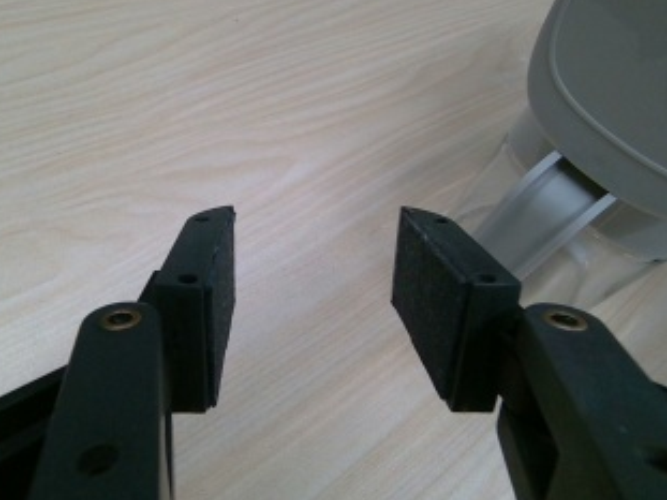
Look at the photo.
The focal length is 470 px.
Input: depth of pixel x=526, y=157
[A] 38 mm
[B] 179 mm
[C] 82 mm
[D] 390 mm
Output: [B]
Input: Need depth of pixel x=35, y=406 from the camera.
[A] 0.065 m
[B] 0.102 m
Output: [A]
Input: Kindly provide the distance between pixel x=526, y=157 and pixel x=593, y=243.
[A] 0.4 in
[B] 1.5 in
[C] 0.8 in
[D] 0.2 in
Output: [B]
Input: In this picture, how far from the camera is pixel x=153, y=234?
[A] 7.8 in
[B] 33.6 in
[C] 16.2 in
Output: [A]
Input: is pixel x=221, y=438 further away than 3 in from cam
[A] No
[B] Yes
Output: [B]
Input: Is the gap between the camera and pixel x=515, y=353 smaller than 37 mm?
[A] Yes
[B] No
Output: [B]
